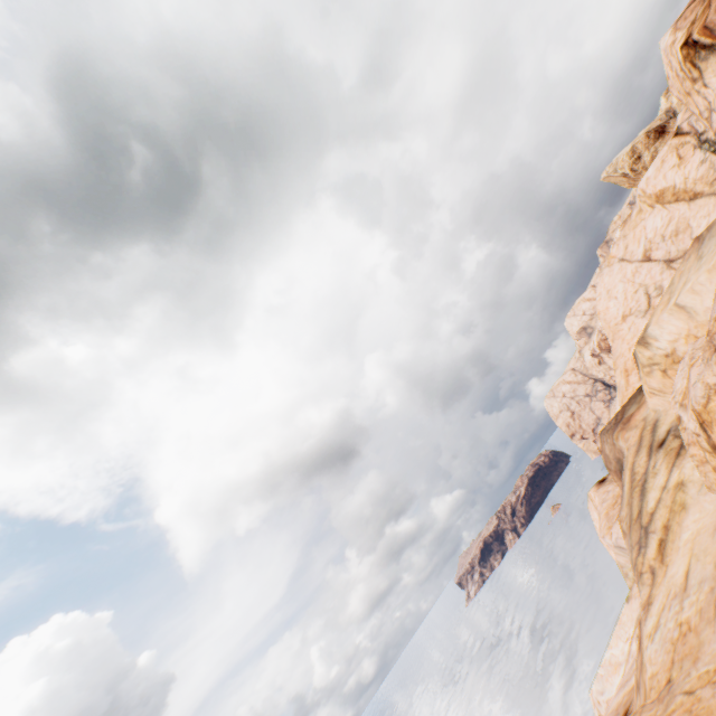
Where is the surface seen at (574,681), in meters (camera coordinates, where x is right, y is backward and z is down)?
(34.69, -57.38, 51.91)

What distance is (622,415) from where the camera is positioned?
573 inches

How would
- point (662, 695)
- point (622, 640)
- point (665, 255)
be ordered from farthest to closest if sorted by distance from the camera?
point (665, 255), point (622, 640), point (662, 695)

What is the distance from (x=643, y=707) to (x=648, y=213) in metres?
23.6

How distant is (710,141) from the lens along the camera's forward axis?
50.2 feet

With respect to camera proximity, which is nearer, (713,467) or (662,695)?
(662,695)

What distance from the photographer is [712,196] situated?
15984mm

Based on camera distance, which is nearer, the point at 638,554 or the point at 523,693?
the point at 638,554

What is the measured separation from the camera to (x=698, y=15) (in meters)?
10.4

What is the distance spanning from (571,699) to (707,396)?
7512 centimetres

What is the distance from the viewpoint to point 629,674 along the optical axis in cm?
1088

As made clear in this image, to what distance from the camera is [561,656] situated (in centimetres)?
6675

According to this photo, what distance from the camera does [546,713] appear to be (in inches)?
2323

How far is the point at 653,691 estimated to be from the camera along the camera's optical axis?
19.7ft

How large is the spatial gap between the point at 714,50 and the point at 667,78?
3885 millimetres

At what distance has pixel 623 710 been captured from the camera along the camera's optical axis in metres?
8.84

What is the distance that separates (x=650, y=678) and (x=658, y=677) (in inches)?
12.6

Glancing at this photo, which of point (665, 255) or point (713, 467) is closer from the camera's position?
point (713, 467)

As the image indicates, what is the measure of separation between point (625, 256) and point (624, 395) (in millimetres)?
8790

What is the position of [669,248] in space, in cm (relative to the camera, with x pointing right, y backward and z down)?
(1658, -1905, -580)

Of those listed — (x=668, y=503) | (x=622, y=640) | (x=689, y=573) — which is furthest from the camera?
(x=622, y=640)

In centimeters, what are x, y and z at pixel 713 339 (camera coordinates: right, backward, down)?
(719, -725, -37)

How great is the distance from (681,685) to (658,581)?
3.88 m
